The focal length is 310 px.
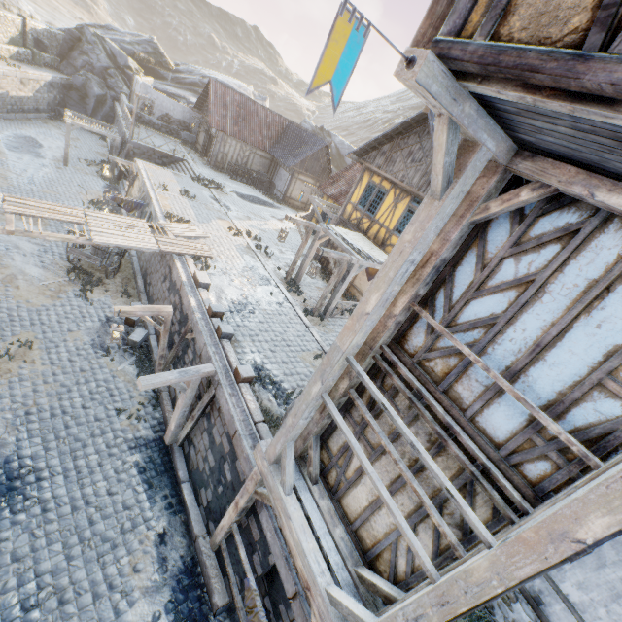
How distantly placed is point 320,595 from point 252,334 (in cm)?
700

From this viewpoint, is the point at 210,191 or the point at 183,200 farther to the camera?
the point at 210,191

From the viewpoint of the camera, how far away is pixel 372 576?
4.63 meters

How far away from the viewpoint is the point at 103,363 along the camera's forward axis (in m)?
10.8

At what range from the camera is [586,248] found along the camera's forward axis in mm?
3160

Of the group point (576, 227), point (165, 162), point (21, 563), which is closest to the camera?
point (576, 227)

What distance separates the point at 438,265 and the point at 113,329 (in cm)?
861

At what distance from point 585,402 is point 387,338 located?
2.30m

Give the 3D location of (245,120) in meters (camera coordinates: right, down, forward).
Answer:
(-5.65, -16.36, 26.78)

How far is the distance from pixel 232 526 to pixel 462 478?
5149 mm

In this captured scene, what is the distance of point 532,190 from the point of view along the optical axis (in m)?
3.28

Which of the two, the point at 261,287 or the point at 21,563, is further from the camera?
the point at 261,287

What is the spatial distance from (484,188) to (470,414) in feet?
8.97

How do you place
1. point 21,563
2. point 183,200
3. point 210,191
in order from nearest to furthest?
point 21,563 < point 183,200 < point 210,191

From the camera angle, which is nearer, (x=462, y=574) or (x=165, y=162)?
(x=462, y=574)

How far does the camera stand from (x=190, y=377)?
772 cm

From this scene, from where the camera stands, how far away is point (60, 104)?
29.8m

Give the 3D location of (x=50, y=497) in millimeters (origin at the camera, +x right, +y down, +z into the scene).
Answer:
(-6129, 4371, 7305)

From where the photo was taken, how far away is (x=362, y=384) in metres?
5.28

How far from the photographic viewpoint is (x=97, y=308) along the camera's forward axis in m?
12.7

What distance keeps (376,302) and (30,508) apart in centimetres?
899

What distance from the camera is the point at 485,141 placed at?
119 inches

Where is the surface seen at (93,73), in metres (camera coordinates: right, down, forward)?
(-21.26, -23.26, 30.44)
